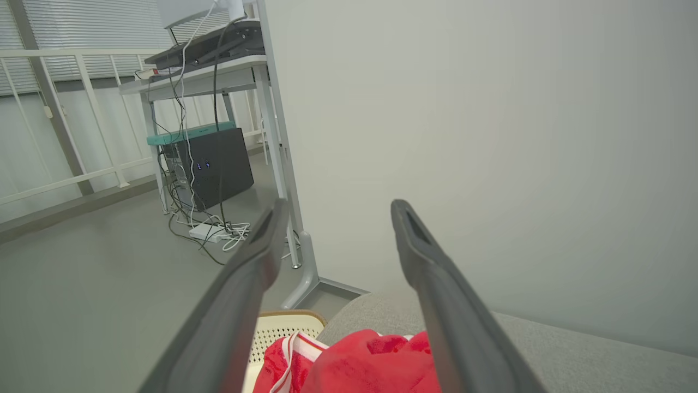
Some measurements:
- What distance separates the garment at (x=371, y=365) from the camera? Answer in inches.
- 6.5 in
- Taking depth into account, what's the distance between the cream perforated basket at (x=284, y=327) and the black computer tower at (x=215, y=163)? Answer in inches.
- 57.5 in
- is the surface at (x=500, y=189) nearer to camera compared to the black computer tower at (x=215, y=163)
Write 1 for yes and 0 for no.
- 1
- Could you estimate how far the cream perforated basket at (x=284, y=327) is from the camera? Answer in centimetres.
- 49.7 cm
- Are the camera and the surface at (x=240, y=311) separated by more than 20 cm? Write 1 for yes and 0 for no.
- 0
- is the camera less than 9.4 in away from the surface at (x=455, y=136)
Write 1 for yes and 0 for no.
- 0
